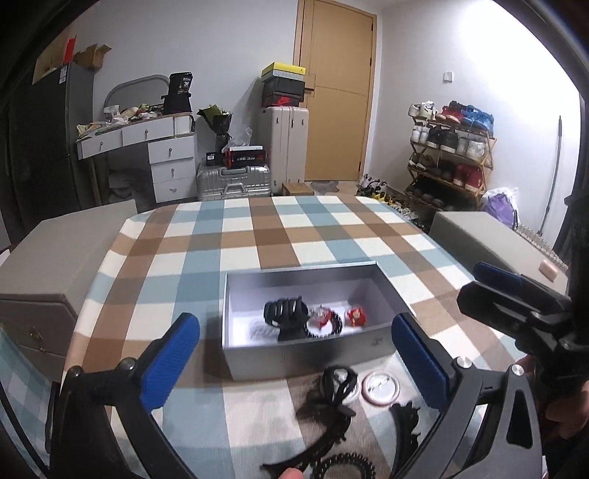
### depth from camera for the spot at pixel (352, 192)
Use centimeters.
209 cm

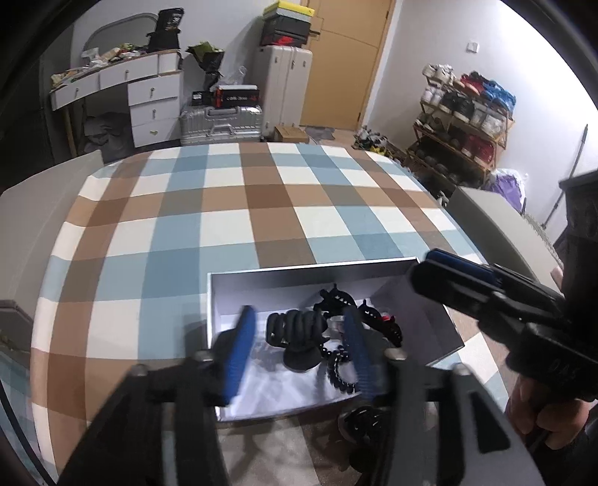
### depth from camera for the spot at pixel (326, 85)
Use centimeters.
169 cm

